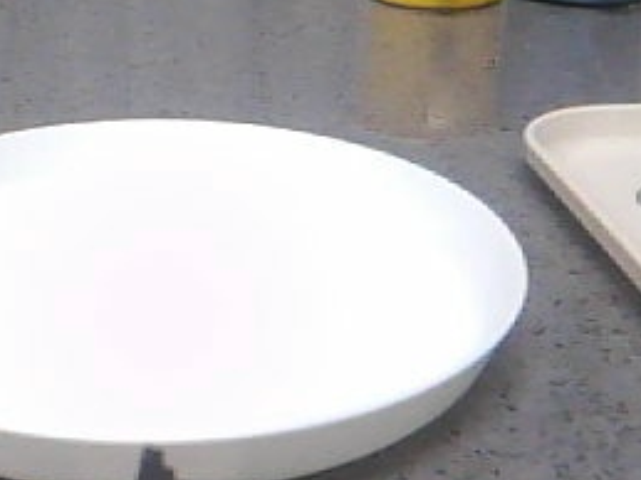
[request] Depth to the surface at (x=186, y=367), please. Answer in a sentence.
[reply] That's 28cm.
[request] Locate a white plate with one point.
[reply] (x=154, y=288)
